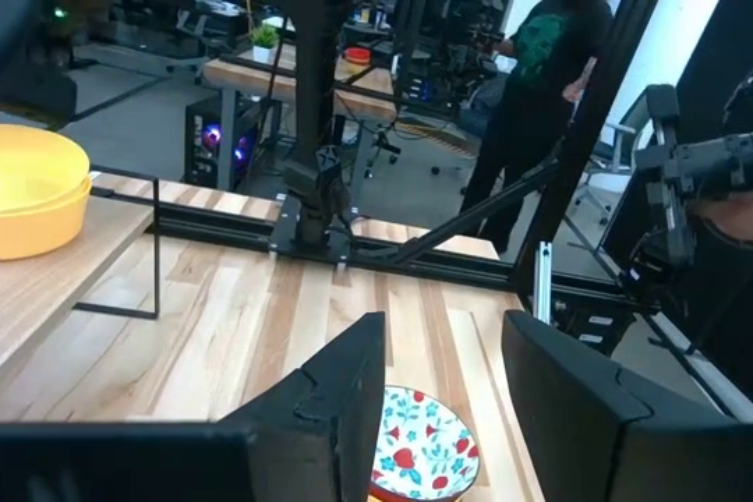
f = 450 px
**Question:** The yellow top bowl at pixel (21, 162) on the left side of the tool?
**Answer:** Yes

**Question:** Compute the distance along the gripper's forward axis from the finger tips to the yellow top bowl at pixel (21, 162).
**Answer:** 28.4 centimeters in the pointing direction.

